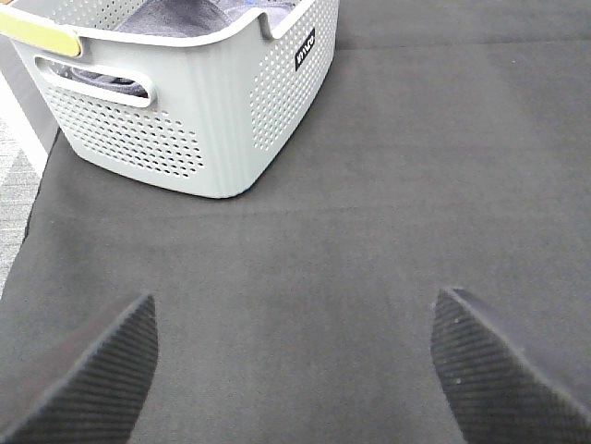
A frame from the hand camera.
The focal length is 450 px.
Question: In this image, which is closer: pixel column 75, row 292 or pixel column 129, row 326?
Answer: Pixel column 129, row 326.

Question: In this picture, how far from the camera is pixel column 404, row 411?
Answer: 13.6 inches.

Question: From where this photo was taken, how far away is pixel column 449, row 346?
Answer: 4.3 inches.

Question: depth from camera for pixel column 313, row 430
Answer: 13.3 inches.

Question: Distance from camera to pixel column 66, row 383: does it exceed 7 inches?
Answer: No.

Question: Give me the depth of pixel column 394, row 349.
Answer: 14.8 inches.

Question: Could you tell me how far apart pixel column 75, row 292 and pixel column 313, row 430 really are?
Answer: 9.6 inches.

